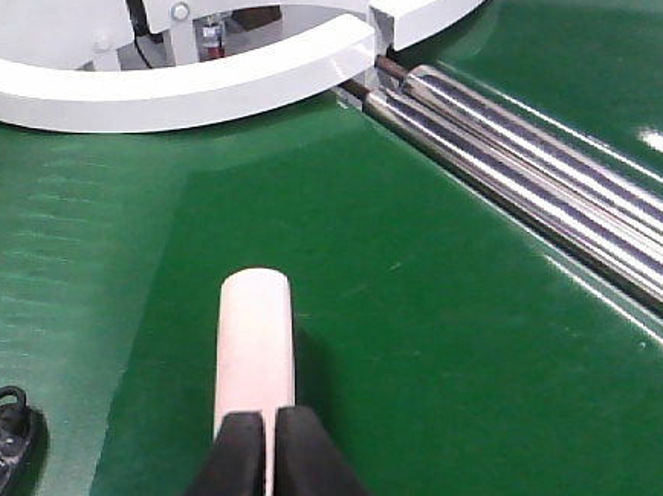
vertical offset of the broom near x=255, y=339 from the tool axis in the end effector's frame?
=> Down 3.7 inches.
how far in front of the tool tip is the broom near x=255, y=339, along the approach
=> 9.4 inches.
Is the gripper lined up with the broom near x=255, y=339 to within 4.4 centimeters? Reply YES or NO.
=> NO.
